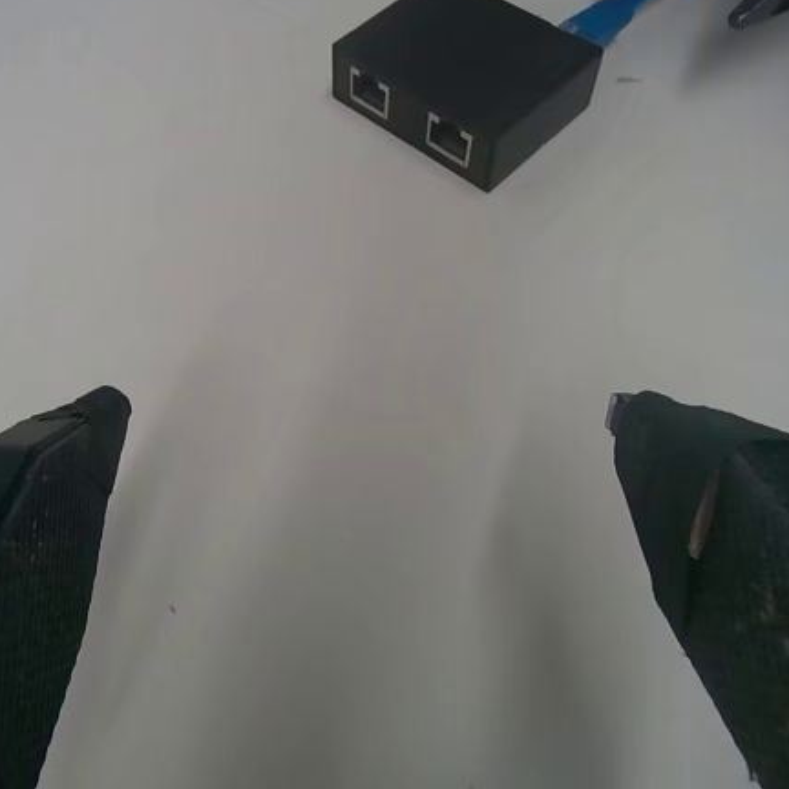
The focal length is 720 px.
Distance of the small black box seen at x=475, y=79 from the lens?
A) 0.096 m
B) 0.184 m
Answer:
B
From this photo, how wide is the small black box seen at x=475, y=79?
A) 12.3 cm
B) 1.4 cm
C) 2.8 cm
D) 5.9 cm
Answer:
D
